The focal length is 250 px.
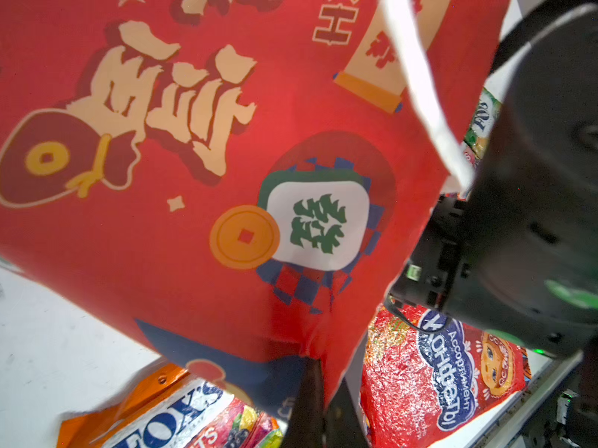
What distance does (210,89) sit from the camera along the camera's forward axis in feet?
0.392

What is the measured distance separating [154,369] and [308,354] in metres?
0.190

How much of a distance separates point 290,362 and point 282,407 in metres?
0.014

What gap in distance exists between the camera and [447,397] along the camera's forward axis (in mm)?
246

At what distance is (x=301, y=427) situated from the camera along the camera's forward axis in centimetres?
6.3

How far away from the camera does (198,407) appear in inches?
8.23

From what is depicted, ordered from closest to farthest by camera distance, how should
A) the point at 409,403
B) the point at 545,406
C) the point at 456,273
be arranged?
the point at 456,273 → the point at 409,403 → the point at 545,406

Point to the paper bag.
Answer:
[196, 155]

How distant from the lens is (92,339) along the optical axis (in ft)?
0.707

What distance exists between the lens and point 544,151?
0.043 metres

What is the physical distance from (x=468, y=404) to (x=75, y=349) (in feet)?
1.181

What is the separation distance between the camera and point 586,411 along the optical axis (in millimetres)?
89

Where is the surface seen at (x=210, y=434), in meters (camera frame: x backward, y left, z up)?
(-0.210, 0.068, -0.156)

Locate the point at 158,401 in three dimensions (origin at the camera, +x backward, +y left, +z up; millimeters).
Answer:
(-206, 106, -127)

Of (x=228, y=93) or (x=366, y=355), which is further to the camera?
(x=366, y=355)

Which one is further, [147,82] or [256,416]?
[256,416]

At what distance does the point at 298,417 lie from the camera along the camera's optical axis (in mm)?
66

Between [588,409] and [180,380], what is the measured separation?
0.248 meters
